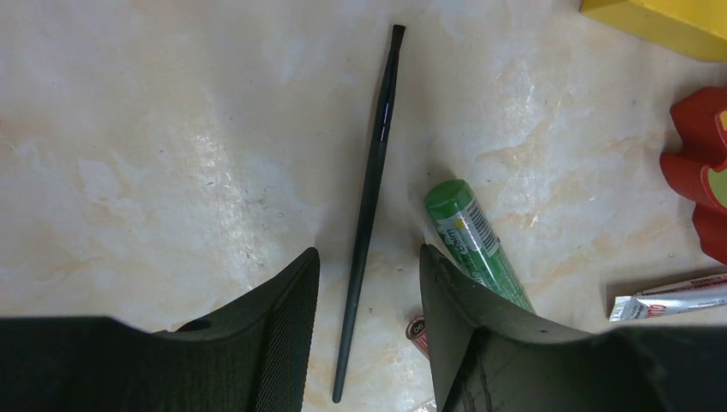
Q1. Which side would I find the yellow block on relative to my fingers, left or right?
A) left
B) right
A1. B) right

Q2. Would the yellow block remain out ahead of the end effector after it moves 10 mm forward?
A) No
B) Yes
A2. B) Yes

